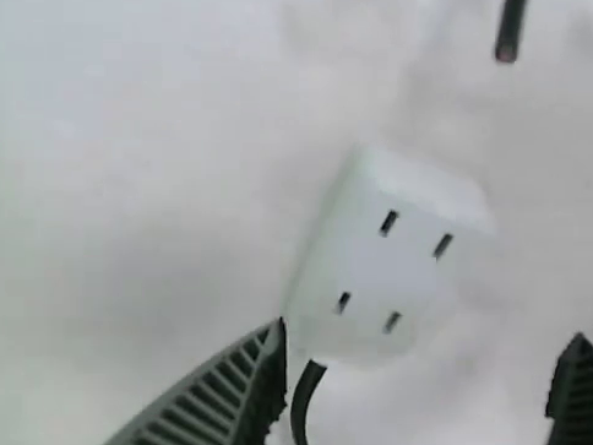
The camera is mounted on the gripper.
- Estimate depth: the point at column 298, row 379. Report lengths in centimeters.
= 14.6
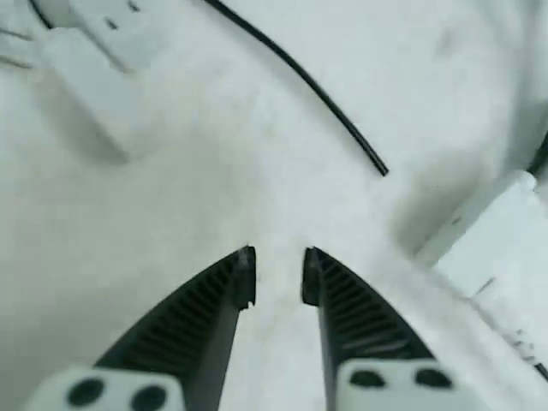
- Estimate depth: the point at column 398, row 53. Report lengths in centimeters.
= 18.5
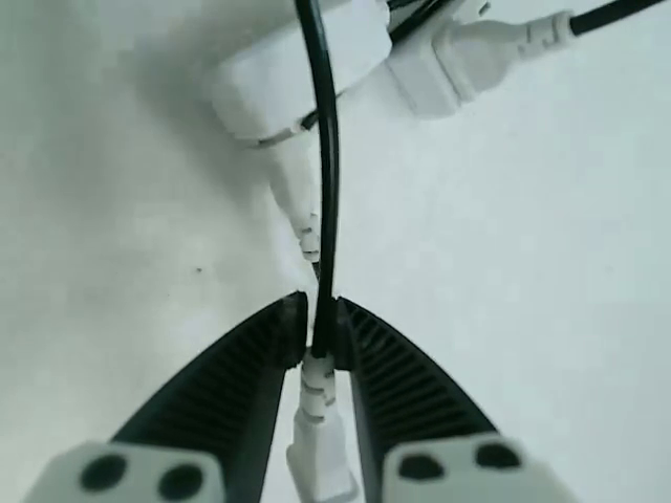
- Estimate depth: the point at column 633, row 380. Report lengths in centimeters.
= 29.1
